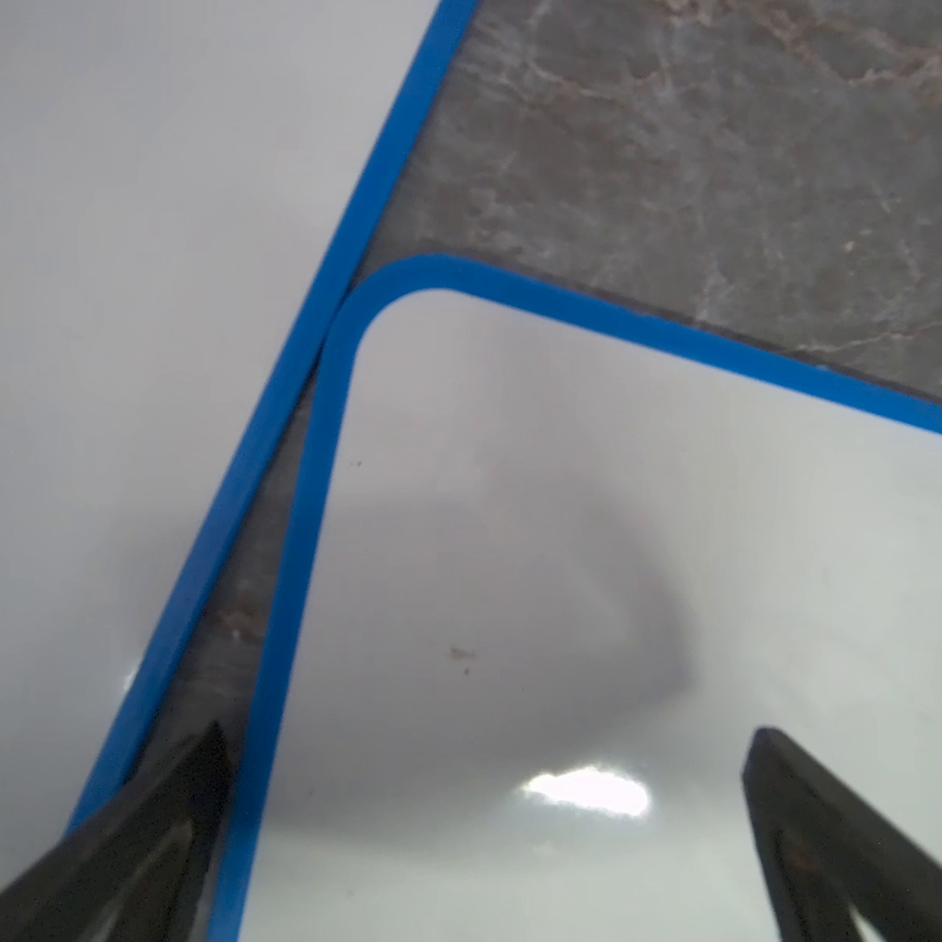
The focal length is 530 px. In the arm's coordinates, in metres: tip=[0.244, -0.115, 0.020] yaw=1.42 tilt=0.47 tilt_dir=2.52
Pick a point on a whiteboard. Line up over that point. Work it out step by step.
Whiteboard: at (637, 541)
Spot straight below the gripper: (458, 733)
Error right in the image ≈ 0.037 m
Error up in the image ≈ 0.035 m
Image right, in the arm's axes = (cos(yaw), sin(yaw)) = (cos(1.42), sin(1.42)) = (0.150, 0.989)
Image up, in the arm's axes = (-sin(yaw), cos(yaw)) = (-0.989, 0.150)
Move = error right × image right + error up × image up = 0.037 × (0.150, 0.989) + 0.035 × (-0.989, 0.150) = (-0.029, 0.042) m
Target = tip + move = (0.244, -0.115) + (-0.029, 0.042) = (0.215, -0.073) m
Distance to move = √((-0.029)² + 0.042²) = 0.051 m
Lined up already (within 0.02 m)? 0.051 ≥ 0.02, so no
